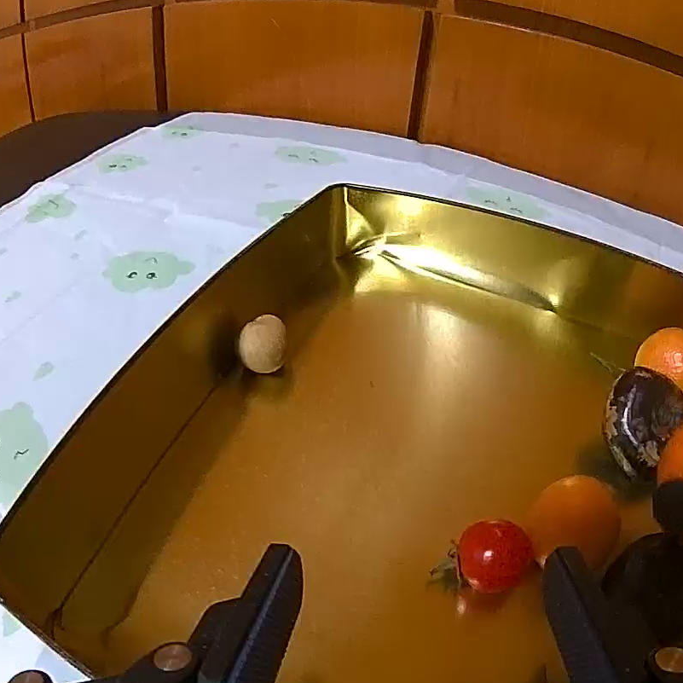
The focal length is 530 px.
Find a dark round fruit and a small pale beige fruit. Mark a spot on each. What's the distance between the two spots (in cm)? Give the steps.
Dark round fruit: at (645, 408), depth ≈ 21.0 cm
Small pale beige fruit: at (265, 335), depth ≈ 22.8 cm
Difference across the image ≈ 16.9 cm
Depth difference = 22.8 − 21.0 = 1.8 cm
Distance = √(difference across the image² + depth difference²) = √(16.9² + 1.8²) = 17.0 cm
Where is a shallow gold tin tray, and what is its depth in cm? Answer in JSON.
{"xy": [455, 343], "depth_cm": 27.5}
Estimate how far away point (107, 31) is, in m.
0.500
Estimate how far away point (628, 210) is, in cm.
44.9
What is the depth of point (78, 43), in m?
0.521
